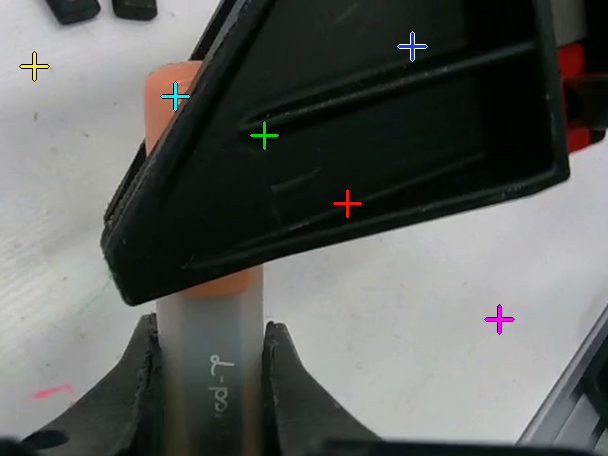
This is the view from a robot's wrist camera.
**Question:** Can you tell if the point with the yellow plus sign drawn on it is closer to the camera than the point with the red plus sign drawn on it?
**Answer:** No

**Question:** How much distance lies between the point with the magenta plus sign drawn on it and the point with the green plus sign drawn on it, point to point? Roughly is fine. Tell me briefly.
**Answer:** Around 0.32 metres, point to point.

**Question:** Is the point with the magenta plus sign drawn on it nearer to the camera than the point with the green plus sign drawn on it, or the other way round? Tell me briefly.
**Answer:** The closer one is the point with the green plus sign drawn on it.

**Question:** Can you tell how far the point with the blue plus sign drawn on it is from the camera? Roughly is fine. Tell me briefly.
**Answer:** About 0.09 metres.

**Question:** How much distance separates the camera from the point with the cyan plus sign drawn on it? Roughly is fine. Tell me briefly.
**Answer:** The depth is 0.09 metres.

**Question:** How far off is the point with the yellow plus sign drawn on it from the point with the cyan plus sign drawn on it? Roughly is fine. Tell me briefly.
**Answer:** Looks like 0.19 metres.

